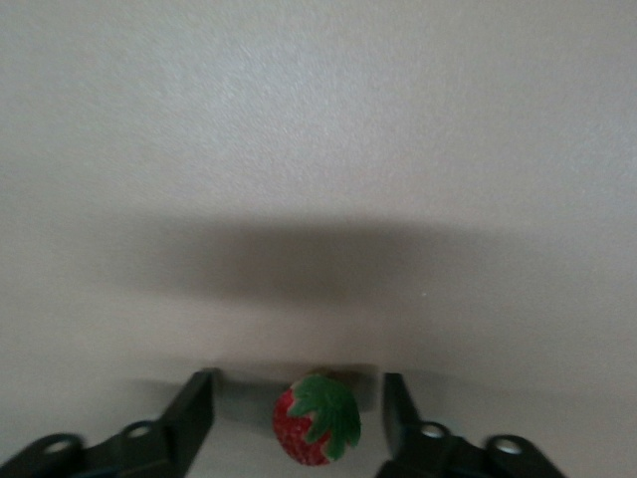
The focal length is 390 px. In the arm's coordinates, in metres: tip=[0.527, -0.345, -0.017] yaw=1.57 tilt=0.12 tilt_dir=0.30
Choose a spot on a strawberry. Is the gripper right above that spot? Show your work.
Strawberry: pixel (317, 418)
Spot straight below the gripper: (297, 389)
Offset right in the picture: about 0.008 m
Offset up in the picture: about 0.010 m, after correcting for the viewing angle (in raw pixels, the point is below the landing spot)
Picture right, in the arm's axes = (cos(yaw), sin(yaw)) = (cos(1.57), sin(1.57)) = (0.001, 1.000)
Picture up, in the arm's axes = (-sin(yaw), cos(yaw)) = (-1.000, 0.001)
Move = offset right * picture right + offset up * picture up = 0.008 * (0.001, 1.000) + 0.010 * (-1.000, 0.001) = (-0.010, 0.008) m
Goal = tip + move = (0.527, -0.345) + (-0.010, 0.008) = (0.517, -0.337) m
Distance to move = sqrt((-0.010)^2 + 0.008^2) = 0.013 m
Lined up (within 0.02 m)? 0.013 < 0.02, so yes
